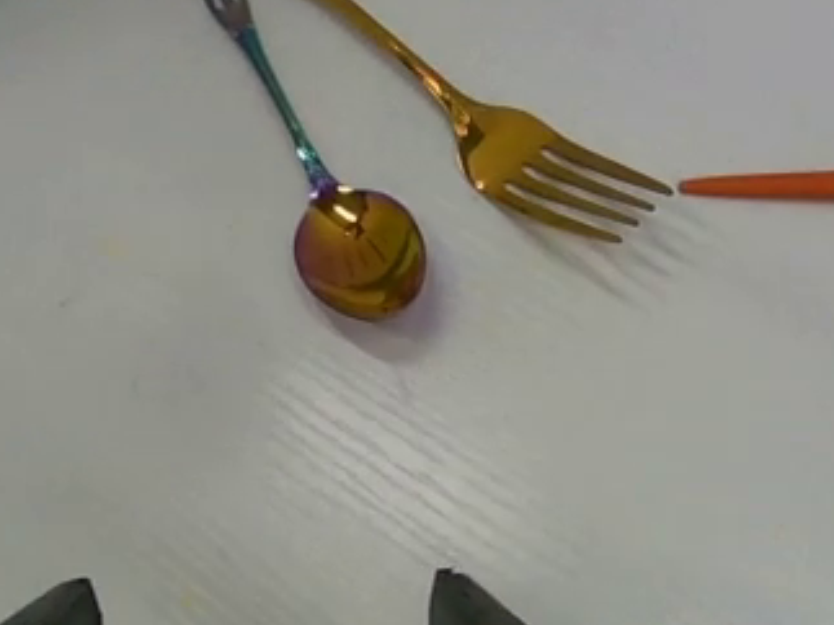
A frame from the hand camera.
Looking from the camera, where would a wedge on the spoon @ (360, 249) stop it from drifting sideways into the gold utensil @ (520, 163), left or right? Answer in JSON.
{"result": "right"}
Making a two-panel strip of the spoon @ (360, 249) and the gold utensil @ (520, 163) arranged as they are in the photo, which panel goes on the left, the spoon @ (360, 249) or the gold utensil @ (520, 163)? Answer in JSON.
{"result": "the spoon"}
